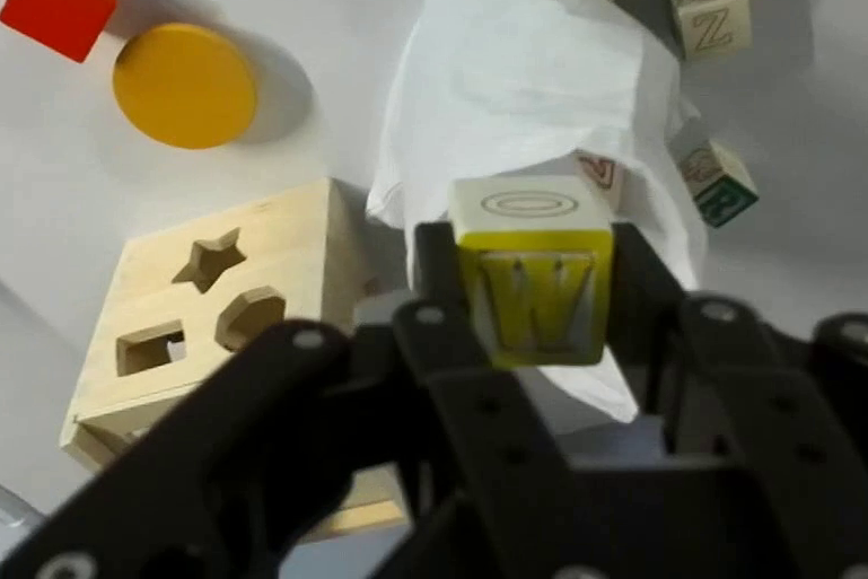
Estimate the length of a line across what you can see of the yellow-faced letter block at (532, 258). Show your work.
Real size ≈ 4.1 cm
Endpoints: (529, 174), (538, 366)
Size in the image = √((538 − 529)² + (366 − 174)²) = 192 px
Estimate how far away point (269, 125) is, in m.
0.454
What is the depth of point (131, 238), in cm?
51.1
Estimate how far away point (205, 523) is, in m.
0.087
